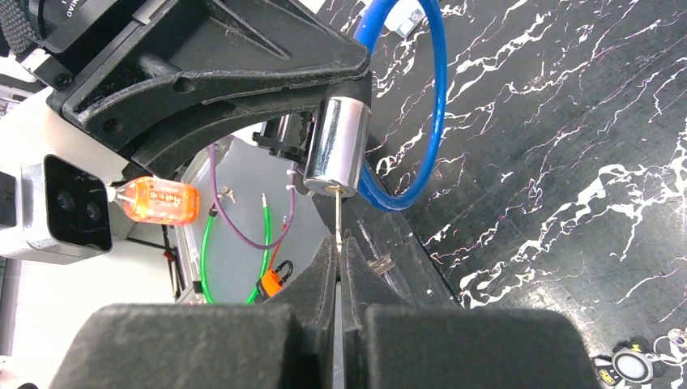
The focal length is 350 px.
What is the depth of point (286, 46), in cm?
15.6
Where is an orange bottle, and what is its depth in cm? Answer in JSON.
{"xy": [155, 200], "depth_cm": 79.9}
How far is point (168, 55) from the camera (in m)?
0.153
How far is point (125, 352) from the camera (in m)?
0.031
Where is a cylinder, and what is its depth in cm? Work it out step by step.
Position in the image: (339, 137)
Endpoints: (328, 194), (347, 97)
Span in pixels = √((347 − 328)² + (194 − 97)²) = 99 px
True span ≈ 4.4 cm
Depth = focal length × true span ÷ span in pixels = 350 × 4.4 ÷ 99 = 15.6 cm
